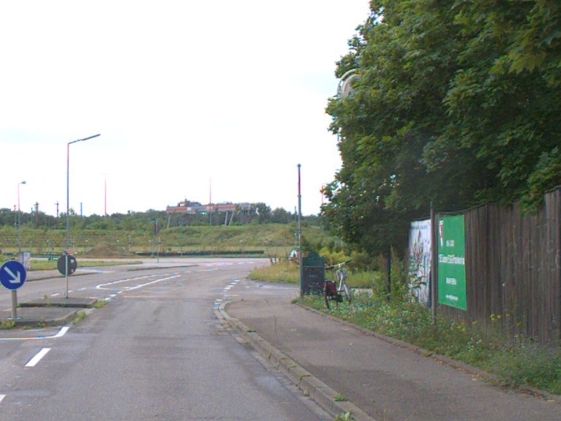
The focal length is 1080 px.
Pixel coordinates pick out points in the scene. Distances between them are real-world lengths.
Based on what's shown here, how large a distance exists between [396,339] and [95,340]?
5554 millimetres

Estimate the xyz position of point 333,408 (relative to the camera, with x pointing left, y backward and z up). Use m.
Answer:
(-0.52, -10.76, -1.87)

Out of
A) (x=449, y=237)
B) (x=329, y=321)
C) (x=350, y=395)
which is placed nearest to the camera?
(x=350, y=395)

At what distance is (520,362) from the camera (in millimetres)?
11415

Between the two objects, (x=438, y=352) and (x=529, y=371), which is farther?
(x=438, y=352)

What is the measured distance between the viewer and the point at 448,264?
64.7 ft

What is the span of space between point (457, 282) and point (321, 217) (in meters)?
5.96

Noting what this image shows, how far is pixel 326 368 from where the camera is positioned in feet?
44.4

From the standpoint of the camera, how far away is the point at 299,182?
94.6 ft

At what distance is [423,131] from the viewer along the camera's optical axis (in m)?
15.6

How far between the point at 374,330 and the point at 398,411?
8688 millimetres

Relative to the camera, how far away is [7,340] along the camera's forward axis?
18.9 meters

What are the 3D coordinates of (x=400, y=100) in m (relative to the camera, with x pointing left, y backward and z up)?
(-1.63, -15.17, 1.44)

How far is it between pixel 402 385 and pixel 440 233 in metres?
9.21

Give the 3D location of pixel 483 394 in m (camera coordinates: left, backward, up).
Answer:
(-2.00, -10.97, -1.74)

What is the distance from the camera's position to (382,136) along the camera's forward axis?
51.7ft

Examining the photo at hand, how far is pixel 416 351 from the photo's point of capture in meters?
15.5

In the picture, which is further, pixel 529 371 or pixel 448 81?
pixel 448 81

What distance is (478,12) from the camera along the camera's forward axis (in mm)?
6981

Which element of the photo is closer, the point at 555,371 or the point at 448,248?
the point at 555,371

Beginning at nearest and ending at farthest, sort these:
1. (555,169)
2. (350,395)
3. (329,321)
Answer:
1. (350,395)
2. (555,169)
3. (329,321)

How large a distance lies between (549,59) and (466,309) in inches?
470

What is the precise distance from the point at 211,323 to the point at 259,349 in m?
6.96
